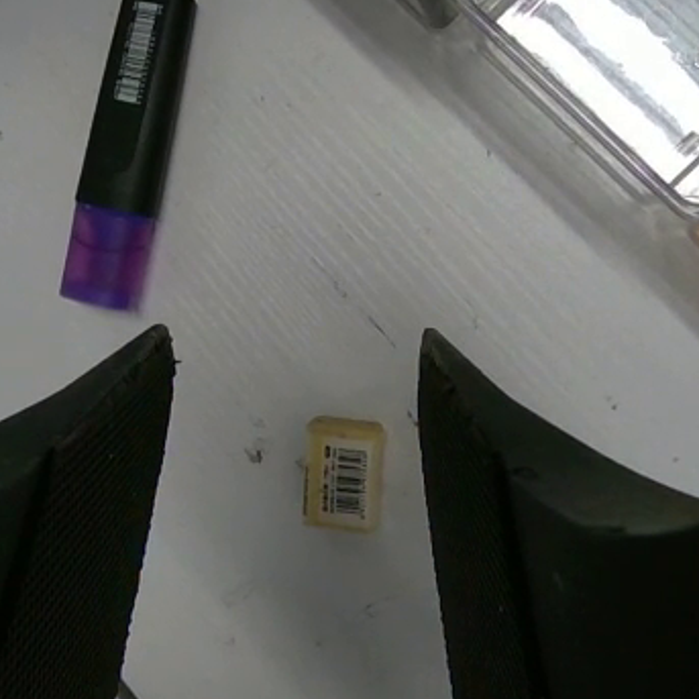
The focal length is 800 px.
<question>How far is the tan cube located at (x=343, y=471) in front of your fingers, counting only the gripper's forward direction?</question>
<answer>Approx. 2.2 cm.</answer>
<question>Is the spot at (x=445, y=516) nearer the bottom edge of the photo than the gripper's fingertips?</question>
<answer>Yes.</answer>
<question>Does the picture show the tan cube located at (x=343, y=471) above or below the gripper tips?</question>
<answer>In the picture, the tan cube located at (x=343, y=471) is below the gripper tips.</answer>
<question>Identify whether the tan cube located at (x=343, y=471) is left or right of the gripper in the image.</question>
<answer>Right, no doubt.</answer>
